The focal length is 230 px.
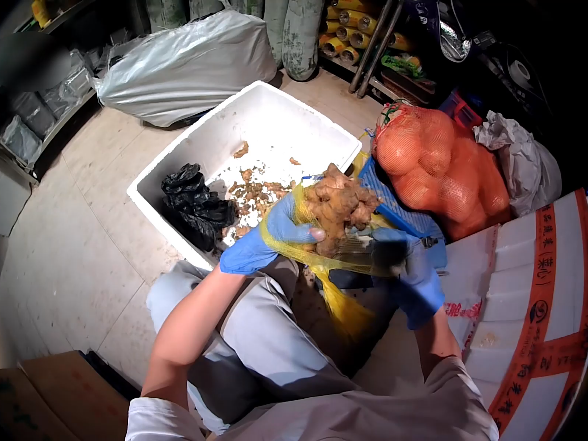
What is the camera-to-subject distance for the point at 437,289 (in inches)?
8.75

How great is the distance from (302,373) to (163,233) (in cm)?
44.6

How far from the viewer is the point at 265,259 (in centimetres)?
28.4

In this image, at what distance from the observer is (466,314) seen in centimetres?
38.0

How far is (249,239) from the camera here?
272 millimetres

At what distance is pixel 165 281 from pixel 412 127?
77.0 cm

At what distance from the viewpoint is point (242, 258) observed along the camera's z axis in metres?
0.28

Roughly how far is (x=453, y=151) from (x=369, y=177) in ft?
1.08

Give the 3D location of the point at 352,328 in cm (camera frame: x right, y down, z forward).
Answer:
(22.0, 39.4, 74.1)

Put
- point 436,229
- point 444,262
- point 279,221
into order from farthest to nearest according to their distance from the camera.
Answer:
point 436,229 > point 444,262 > point 279,221

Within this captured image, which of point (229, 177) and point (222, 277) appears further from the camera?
point (229, 177)

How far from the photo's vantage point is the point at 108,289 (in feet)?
2.09

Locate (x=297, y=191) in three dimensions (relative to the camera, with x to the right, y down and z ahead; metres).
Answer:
(0.004, -0.033, 0.255)

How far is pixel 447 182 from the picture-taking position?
0.59 meters

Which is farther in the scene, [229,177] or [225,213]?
[229,177]

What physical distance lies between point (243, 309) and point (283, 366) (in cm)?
12.2

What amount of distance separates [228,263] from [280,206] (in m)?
0.10

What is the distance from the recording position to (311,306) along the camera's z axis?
2.606 ft

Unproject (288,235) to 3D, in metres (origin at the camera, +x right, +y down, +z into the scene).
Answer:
(-0.006, 0.015, 0.239)

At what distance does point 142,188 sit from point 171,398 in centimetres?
55.5

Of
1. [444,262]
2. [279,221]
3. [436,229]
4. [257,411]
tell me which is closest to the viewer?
[279,221]

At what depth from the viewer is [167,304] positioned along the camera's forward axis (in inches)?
11.74

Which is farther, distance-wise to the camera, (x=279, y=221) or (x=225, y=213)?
(x=225, y=213)
